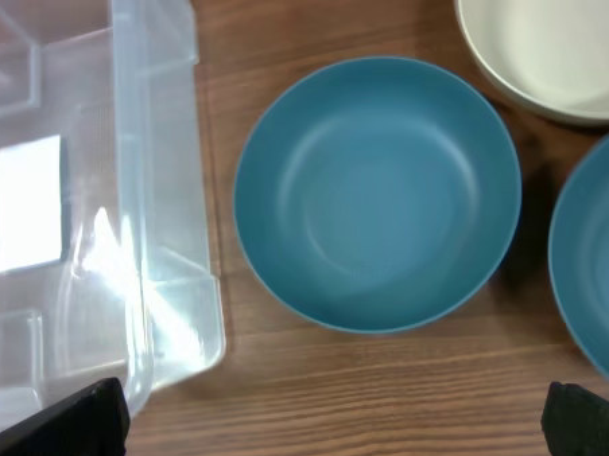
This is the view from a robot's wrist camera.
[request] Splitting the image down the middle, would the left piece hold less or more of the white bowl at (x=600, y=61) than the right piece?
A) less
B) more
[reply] A
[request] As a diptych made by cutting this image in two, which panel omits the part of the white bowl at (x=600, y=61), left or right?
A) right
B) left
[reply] B
